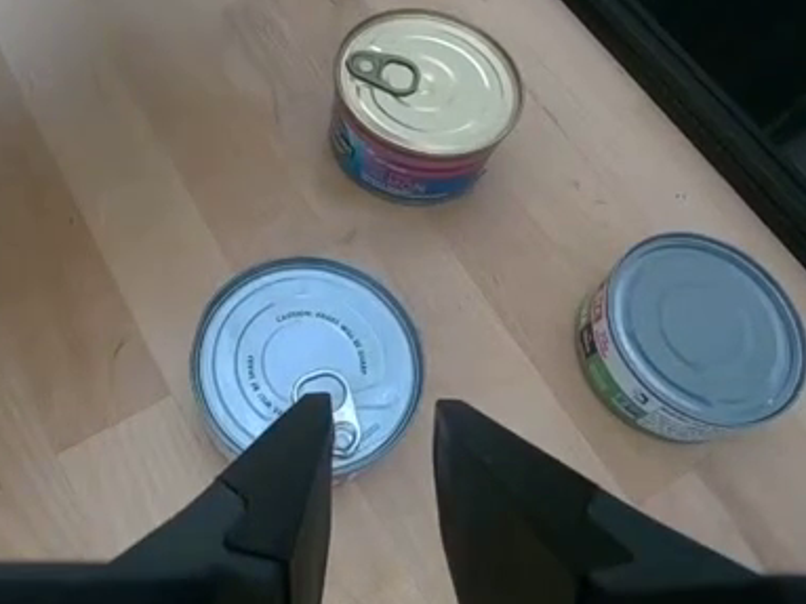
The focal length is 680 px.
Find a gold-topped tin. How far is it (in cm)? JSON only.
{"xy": [428, 104], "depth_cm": 29.4}
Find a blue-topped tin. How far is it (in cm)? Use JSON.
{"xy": [306, 367], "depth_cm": 24.7}
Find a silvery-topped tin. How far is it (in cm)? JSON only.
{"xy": [693, 333], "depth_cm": 26.7}
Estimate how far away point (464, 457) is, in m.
0.09
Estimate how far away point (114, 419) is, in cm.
26.0
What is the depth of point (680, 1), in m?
1.25
